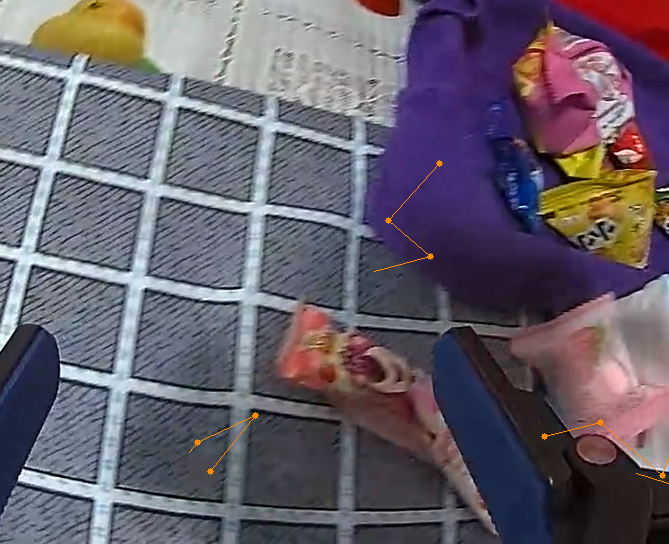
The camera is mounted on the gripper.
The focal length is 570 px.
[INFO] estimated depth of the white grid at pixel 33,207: 8 inches.
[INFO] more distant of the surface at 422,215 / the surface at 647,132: The surface at 647,132.
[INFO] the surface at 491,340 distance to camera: 10 inches.
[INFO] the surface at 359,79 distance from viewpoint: 11 inches.
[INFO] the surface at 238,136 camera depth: 9 inches.
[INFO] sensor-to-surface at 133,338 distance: 8 inches.
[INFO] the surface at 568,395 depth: 9 inches.
